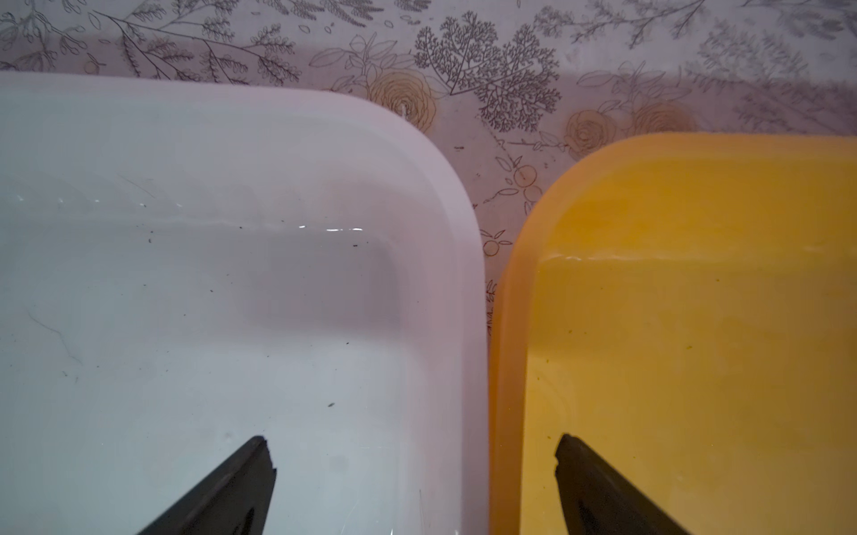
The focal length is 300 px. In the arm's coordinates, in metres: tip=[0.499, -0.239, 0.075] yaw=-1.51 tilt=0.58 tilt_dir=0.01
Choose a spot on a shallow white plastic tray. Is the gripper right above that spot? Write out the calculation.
Shallow white plastic tray: at (242, 248)
Where the gripper would land: (413, 397)
Offset right in the picture: about -0.088 m
Offset up in the picture: about 0.070 m
Picture right, in the arm's axes = (cos(yaw), sin(yaw)) = (cos(-1.51), sin(-1.51)) = (0.061, -0.998)
Picture up, in the arm's axes = (-sin(yaw), cos(yaw)) = (0.998, 0.061)
Move = offset right * picture right + offset up * picture up = -0.088 * (0.061, -0.998) + 0.070 * (0.998, 0.061) = (0.064, 0.092) m
Goal = tip + move = (0.499, -0.239) + (0.064, 0.092) = (0.563, -0.147) m
Distance to move = sqrt(0.064^2 + 0.092^2) = 0.112 m
Lined up (within 0.02 m)? 0.112 >= 0.02, so no
